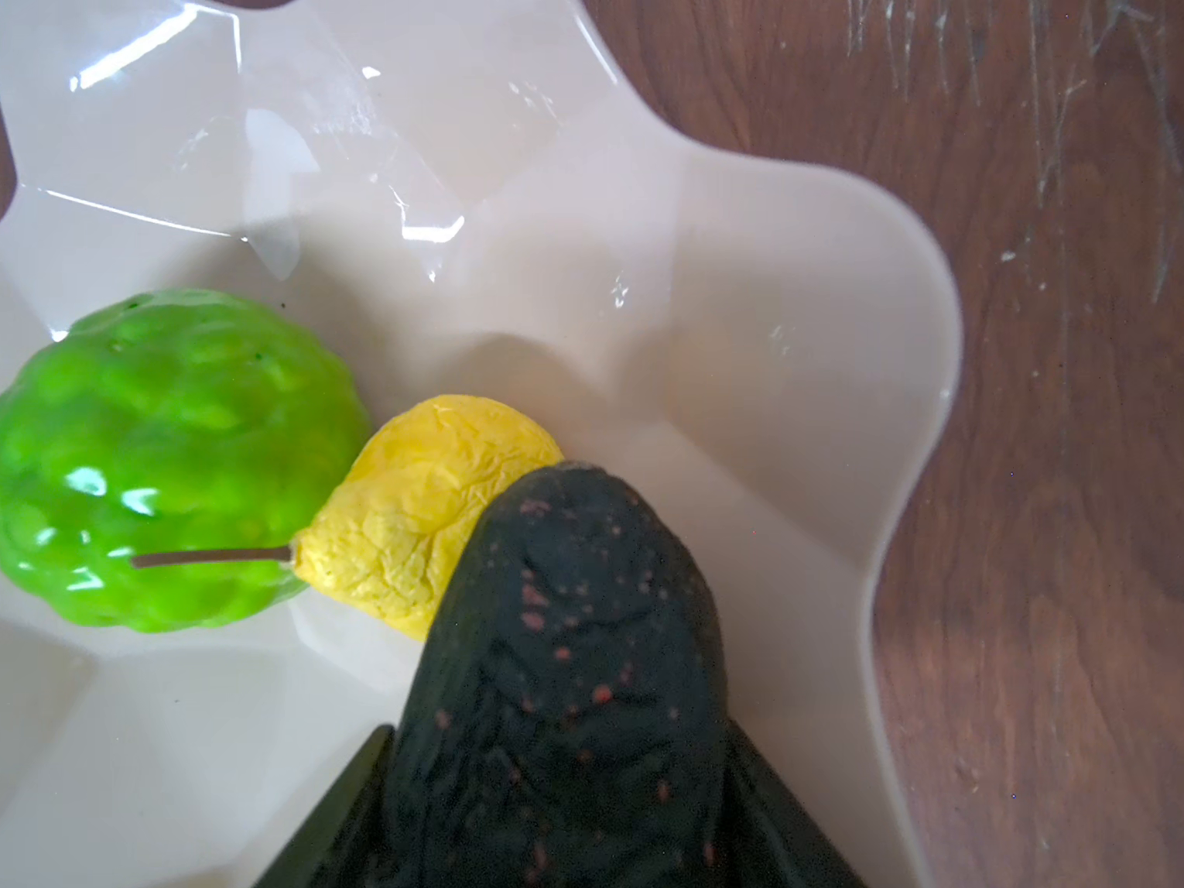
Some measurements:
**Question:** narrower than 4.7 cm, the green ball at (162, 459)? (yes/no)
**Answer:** No

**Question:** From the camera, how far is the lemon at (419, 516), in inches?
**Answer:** 4.0 in

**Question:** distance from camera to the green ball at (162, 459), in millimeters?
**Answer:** 95 mm

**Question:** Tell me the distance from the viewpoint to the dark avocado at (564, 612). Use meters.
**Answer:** 0.070 m

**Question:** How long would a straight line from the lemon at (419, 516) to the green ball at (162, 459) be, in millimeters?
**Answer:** 47 mm

